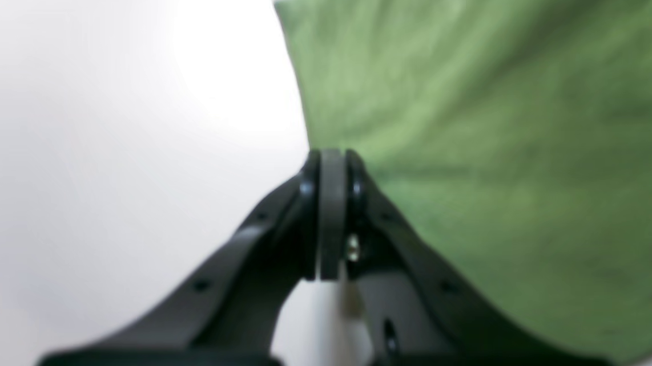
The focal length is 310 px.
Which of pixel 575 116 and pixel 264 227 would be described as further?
pixel 575 116

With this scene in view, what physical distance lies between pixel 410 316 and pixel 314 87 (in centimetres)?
10.3

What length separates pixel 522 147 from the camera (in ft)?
0.44

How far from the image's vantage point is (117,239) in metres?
0.14

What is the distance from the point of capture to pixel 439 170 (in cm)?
14.0

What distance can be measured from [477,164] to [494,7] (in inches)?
2.61

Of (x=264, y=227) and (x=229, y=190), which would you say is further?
(x=229, y=190)

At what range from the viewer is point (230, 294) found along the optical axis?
6.0 centimetres

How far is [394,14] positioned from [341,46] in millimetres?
27

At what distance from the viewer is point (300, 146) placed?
0.14m

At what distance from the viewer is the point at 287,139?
13.7 centimetres

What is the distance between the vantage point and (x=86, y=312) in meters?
0.15

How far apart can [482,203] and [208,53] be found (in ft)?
0.46

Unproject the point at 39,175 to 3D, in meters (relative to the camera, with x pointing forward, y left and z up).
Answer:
(0.149, 0.140, 0.003)

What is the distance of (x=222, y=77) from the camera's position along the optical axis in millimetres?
140

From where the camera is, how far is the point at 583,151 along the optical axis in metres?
0.13

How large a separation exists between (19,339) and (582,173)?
0.907 ft

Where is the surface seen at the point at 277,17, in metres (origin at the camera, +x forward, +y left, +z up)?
(0.137, 0.021, 0.073)

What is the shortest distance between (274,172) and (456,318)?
9.8 centimetres

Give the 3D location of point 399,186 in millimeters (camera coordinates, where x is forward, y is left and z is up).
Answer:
(141, -33, -1)

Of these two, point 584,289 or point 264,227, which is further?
point 584,289
